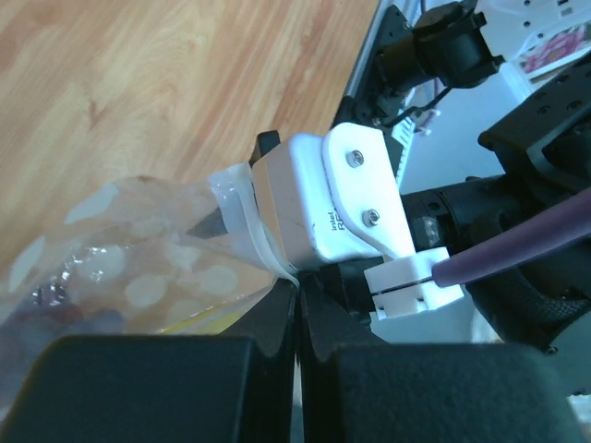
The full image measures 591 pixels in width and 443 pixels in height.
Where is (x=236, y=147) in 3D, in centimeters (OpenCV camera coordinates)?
(-6.2, -7.4, 34.6)

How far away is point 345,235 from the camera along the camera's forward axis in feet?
0.345

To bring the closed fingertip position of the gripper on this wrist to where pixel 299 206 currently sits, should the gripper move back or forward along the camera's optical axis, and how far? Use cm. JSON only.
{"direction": "back", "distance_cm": 4.5}

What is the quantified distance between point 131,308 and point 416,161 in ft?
1.360

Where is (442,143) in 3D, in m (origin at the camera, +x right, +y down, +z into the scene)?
(0.223, -0.128, 0.568)

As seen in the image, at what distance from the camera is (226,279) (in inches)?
12.57

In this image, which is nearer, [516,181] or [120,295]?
[516,181]

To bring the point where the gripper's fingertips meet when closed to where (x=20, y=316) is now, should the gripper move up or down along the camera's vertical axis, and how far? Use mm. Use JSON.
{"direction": "down", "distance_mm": 40}

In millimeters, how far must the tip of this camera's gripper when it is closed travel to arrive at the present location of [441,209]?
89

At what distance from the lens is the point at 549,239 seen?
0.066m

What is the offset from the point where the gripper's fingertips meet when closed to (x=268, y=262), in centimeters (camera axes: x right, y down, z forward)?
(-1.0, -0.7, -2.5)

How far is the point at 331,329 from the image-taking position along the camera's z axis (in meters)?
0.084

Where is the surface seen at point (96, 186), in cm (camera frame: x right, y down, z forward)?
(-15.5, -2.8, 27.0)

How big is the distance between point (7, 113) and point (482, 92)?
27.58 inches

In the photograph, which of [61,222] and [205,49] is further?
[205,49]

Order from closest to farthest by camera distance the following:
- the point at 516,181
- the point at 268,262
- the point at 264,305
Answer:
the point at 264,305, the point at 268,262, the point at 516,181

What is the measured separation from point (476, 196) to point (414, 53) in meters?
0.296

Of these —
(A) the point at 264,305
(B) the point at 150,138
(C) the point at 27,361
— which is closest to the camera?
(A) the point at 264,305

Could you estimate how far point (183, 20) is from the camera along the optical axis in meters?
0.320

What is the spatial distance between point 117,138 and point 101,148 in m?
0.015

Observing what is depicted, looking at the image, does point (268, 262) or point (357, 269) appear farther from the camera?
point (268, 262)

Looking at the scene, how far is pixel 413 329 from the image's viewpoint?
0.490m

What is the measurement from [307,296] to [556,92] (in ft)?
0.561

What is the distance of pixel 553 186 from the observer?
0.550 ft

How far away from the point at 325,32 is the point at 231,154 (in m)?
0.208

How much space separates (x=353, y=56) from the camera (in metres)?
0.456

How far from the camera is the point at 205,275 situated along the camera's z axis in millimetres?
309
